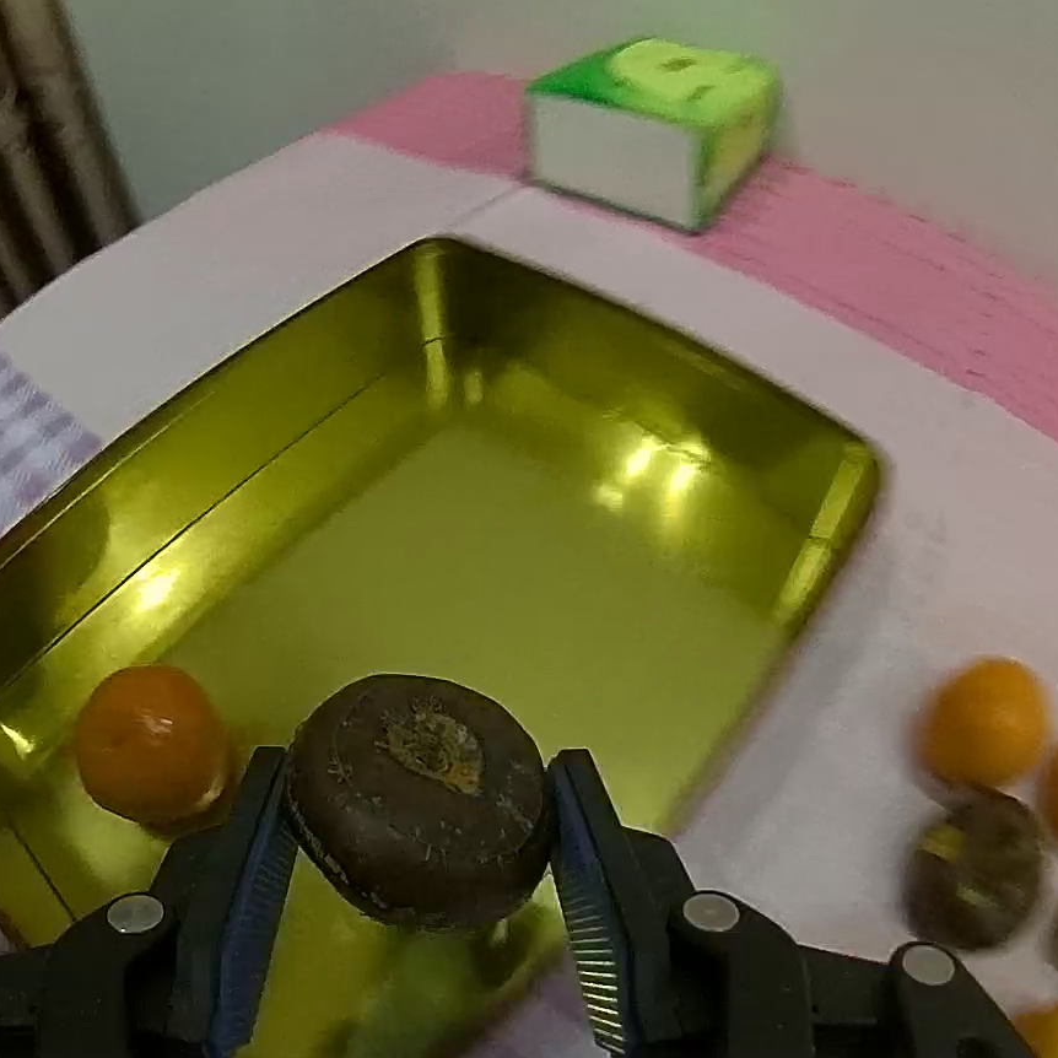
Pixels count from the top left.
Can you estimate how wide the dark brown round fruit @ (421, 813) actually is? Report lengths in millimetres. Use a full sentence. The dark brown round fruit @ (421, 813) has a width of 37 mm.
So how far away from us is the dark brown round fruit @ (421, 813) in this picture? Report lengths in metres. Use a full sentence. The distance from the camera to the dark brown round fruit @ (421, 813) is 0.091 m.
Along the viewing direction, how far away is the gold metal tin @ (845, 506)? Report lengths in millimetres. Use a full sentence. The gold metal tin @ (845, 506) has a depth from the camera of 199 mm.
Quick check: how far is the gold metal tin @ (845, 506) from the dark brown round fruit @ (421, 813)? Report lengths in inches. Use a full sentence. distance from the gold metal tin @ (845, 506) to the dark brown round fruit @ (421, 813) is roughly 6.8 in
